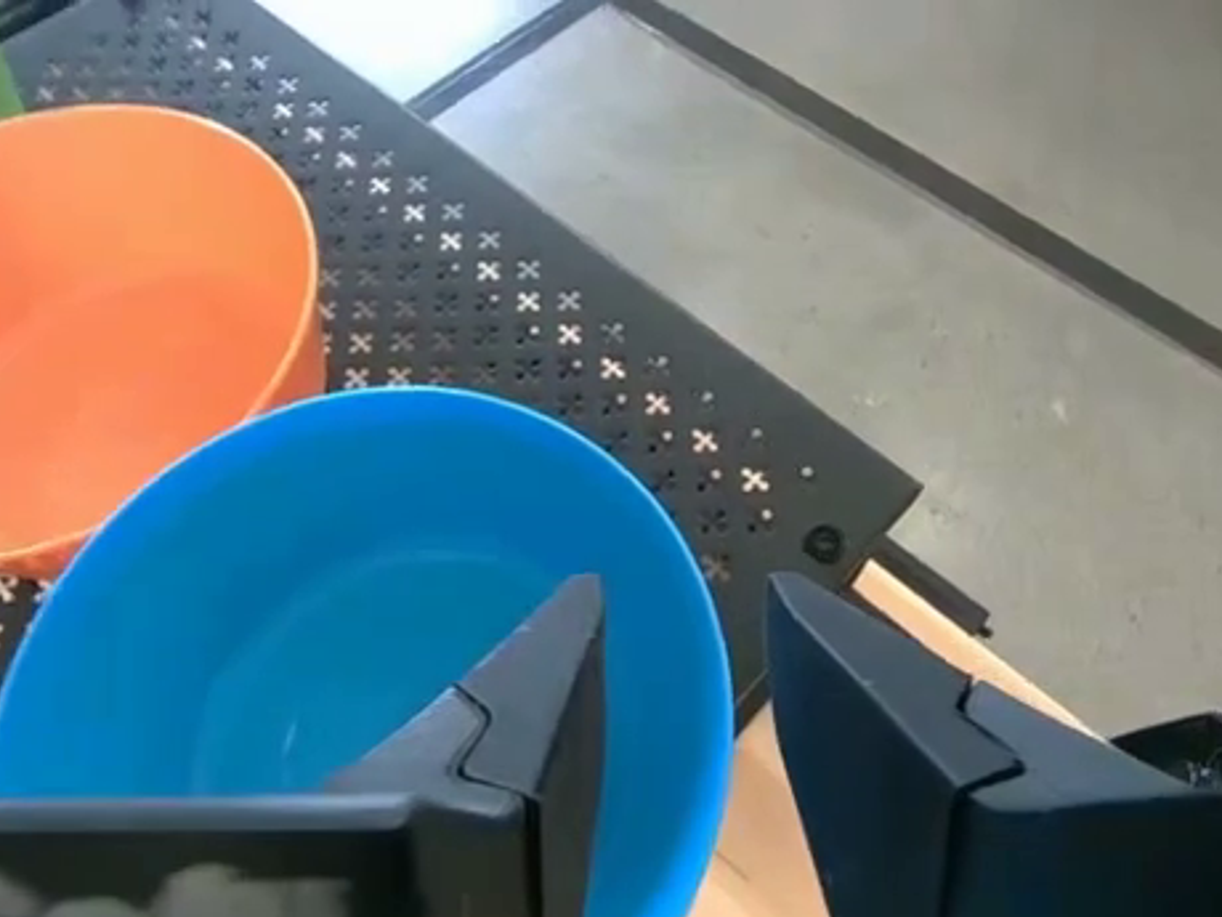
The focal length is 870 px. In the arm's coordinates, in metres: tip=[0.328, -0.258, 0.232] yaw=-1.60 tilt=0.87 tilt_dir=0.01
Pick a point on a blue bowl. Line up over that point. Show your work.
Blue bowl: at (317, 570)
Going straight down, the gripper lands at: (695, 711)
Error right in the picture ≈ -0.078 m
Error up in the picture ≈ 0.035 m
Picture right, in the arm's axes = (cos(yaw), sin(yaw)) = (cos(-1.60), sin(-1.60)) = (-0.029, -1.000)
Picture up, in the arm's axes = (-sin(yaw), cos(yaw)) = (1.000, -0.029)
Move = error right × picture right + error up × picture up = -0.078 × (-0.029, -1.000) + 0.035 × (1.000, -0.029) = (0.037, 0.077) m
Goal = tip + move = (0.328, -0.258) + (0.037, 0.077) = (0.365, -0.181) m
Length of the move = √(0.037² + 0.077²) = 0.085 m
Lined up before moving (within 0.02 m)? 0.085 ≥ 0.02, so no
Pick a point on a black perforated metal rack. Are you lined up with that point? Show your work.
Black perforated metal rack: at (471, 296)
Going straight down, the gripper lands at: (695, 711)
Error right in the picture ≈ -0.057 m
Error up in the picture ≈ 0.125 m
Picture right, in the arm's axes = (cos(yaw), sin(yaw)) = (cos(-1.60), sin(-1.60)) = (-0.029, -1.000)
Picture up, in the arm's axes = (-sin(yaw), cos(yaw)) = (1.000, -0.029)
Move = error right × picture right + error up × picture up = -0.057 × (-0.029, -1.000) + 0.125 × (1.000, -0.029) = (0.127, 0.053) m
Goal = tip + move = (0.328, -0.258) + (0.127, 0.053) = (0.455, -0.205) m
Length of the move = √(0.127² + 0.053²) = 0.138 m
Lined up (within 0.02 m)? 0.138 ≥ 0.02, so no
